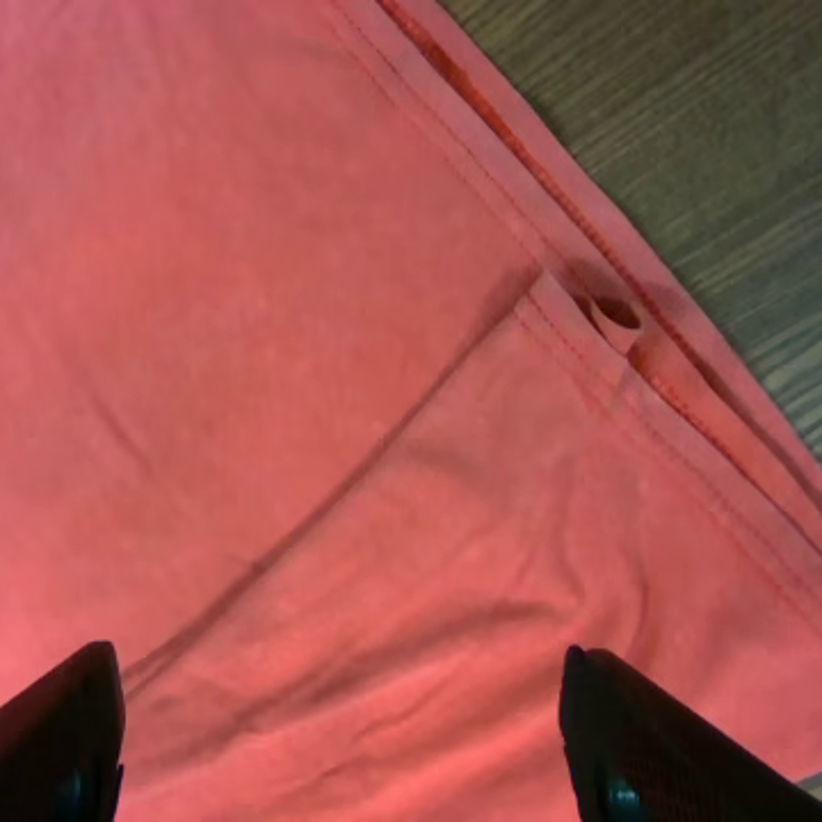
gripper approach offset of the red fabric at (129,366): 0.163 metres
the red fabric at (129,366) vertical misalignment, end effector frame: down by 0.020 metres
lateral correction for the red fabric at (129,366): left
